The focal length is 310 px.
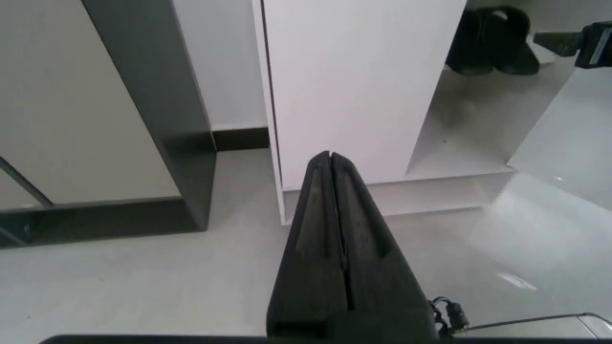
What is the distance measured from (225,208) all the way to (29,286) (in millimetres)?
415

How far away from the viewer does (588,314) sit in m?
0.574

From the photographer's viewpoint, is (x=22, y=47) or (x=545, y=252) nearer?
(x=22, y=47)

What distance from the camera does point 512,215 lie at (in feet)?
2.359

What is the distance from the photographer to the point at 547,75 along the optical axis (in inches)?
20.59

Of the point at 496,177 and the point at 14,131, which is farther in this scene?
the point at 496,177

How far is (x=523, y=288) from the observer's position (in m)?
0.622

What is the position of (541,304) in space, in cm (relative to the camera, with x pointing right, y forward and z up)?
(46.5, 60.4, -25.2)

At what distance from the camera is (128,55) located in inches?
16.44

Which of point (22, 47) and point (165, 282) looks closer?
point (22, 47)

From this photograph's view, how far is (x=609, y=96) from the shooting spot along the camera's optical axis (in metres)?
0.465

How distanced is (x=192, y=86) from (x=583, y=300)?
90.8 centimetres

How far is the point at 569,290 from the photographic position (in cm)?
61.9

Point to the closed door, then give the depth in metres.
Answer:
[354, 77], 0.448 metres

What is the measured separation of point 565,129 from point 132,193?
778 millimetres

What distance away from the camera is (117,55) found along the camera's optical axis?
0.393 m

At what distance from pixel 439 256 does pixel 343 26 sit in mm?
511

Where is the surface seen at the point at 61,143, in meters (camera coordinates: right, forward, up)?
(-0.374, 0.480, 0.049)
